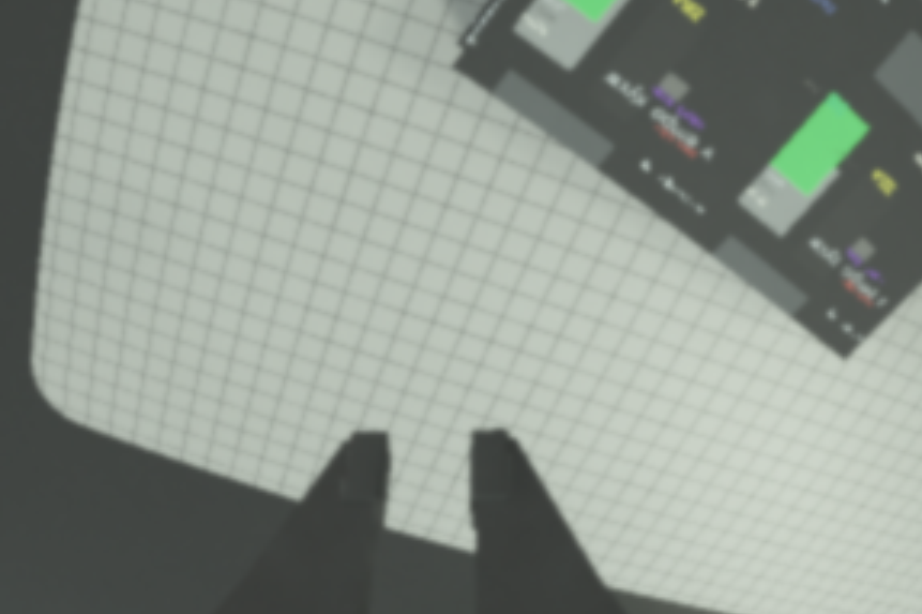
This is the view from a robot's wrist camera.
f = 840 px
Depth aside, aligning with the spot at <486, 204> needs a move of 0.01m to the right and 0.00m up.
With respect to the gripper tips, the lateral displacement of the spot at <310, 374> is 0.04m to the left.
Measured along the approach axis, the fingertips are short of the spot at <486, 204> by 0.08m.
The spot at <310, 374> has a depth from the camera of 0.23m.
